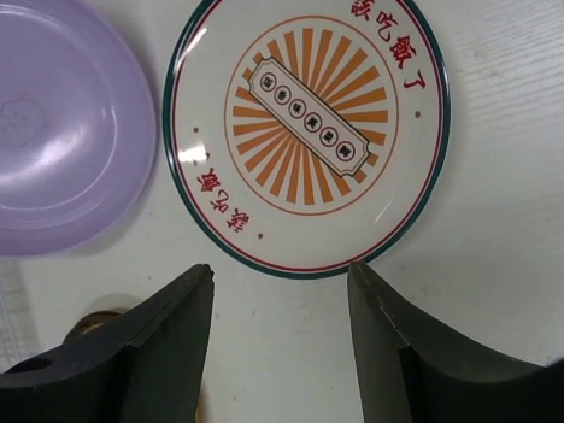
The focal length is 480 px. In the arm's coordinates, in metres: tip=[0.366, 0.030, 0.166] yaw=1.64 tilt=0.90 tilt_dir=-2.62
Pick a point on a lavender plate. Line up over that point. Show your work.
Lavender plate: pixel (23, 111)
Going straight down, the gripper lands at: (390, 228)
Gap right in the picture ≈ -0.258 m
Gap up in the picture ≈ 0.073 m
Picture right, in the arm's axes = (cos(yaw), sin(yaw)) = (cos(1.64), sin(1.64)) = (-0.069, 0.998)
Picture up, in the arm's axes = (-sin(yaw), cos(yaw)) = (-0.998, -0.069)
Move = gap right × picture right + gap up × picture up = -0.258 × (-0.069, 0.998) + 0.073 × (-0.998, -0.069) = (-0.055, -0.263) m
Goal = tip + move = (0.366, 0.030) + (-0.055, -0.263) = (0.311, -0.233) m
Length of the move = √((-0.055)² + (-0.263)²) = 0.269 m
Lined up already (within 0.02 m)? 0.269 ≥ 0.02, so no
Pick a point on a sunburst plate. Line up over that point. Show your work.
Sunburst plate: pixel (306, 111)
Going straight down, the gripper lands at: (390, 228)
Gap right in the picture ≈ -0.051 m
Gap up in the picture ≈ 0.064 m
Picture right, in the arm's axes = (cos(yaw), sin(yaw)) = (cos(1.64), sin(1.64)) = (-0.069, 0.998)
Picture up, in the arm's axes = (-sin(yaw), cos(yaw)) = (-0.998, -0.069)
Move = gap right × picture right + gap up × picture up = -0.051 × (-0.069, 0.998) + 0.064 × (-0.998, -0.069) = (-0.060, -0.055) m
Goal = tip + move = (0.366, 0.030) + (-0.060, -0.055) = (0.306, -0.025) m
Length of the move = √((-0.060)² + (-0.055)²) = 0.081 m
Lined up already (within 0.02 m)? 0.081 ≥ 0.02, so no
